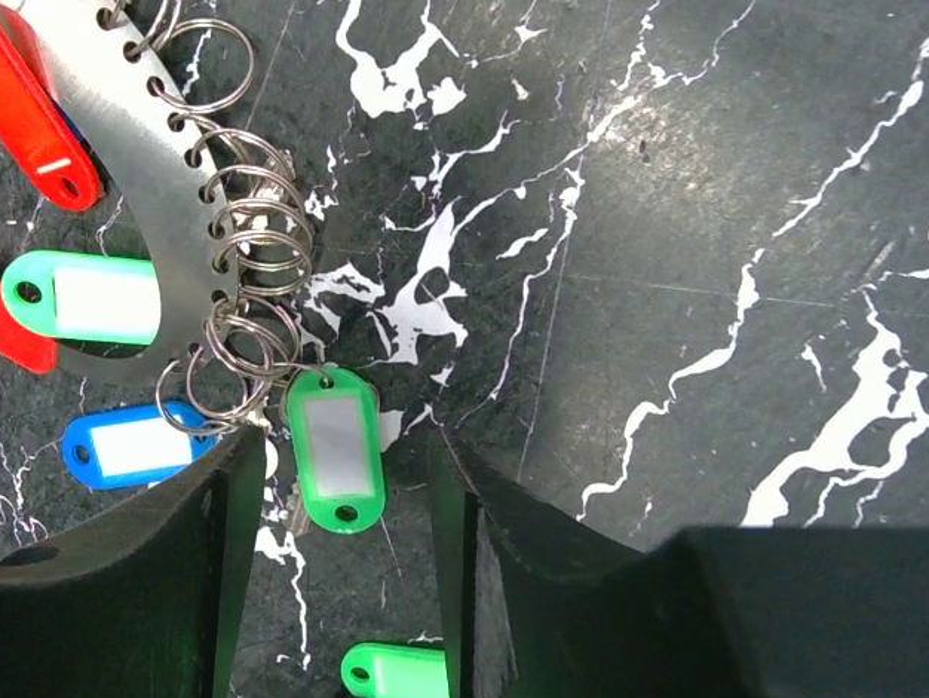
[INFO] approach-axis distance from the gripper tips to the green key seen at (334, 409): 1.2 cm
